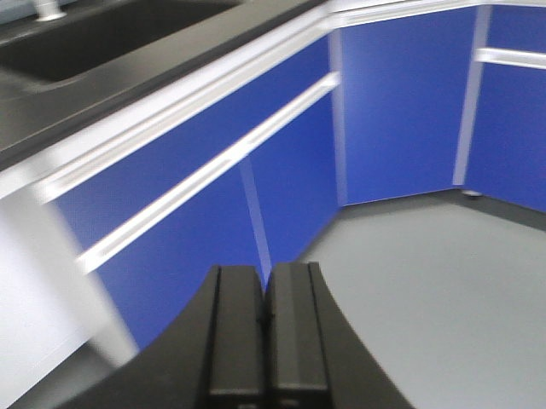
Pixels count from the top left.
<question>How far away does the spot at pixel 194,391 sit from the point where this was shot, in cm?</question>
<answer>6.7 cm.</answer>
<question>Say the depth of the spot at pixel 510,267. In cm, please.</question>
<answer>113.0 cm.</answer>
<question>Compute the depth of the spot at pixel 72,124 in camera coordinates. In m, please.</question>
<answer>0.563 m.</answer>
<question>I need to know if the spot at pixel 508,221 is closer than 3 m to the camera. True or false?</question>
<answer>True.</answer>
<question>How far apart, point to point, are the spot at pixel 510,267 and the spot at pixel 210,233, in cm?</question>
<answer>82.7 cm.</answer>
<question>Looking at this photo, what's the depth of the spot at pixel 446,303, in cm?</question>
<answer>107.3 cm.</answer>
